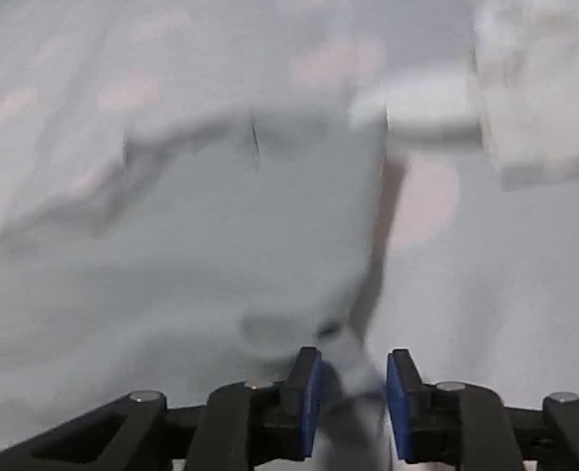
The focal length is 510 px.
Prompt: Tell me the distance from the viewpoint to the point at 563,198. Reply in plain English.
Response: About 0.209 m from the camera.

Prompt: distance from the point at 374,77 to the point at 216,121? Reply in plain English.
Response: Looks like 0.105 m.

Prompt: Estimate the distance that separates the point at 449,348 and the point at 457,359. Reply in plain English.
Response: They're about 0.006 m apart.

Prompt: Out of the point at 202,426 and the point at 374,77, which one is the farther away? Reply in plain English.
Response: The point at 374,77, by depth.

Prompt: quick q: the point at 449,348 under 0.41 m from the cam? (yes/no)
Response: Yes.

